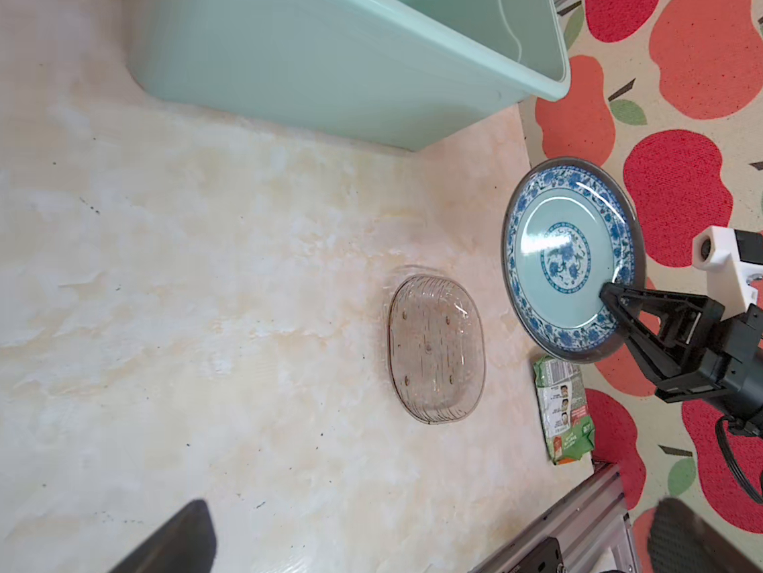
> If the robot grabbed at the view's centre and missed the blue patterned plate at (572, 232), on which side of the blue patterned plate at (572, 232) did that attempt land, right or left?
left
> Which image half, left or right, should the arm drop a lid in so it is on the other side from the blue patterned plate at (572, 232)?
left
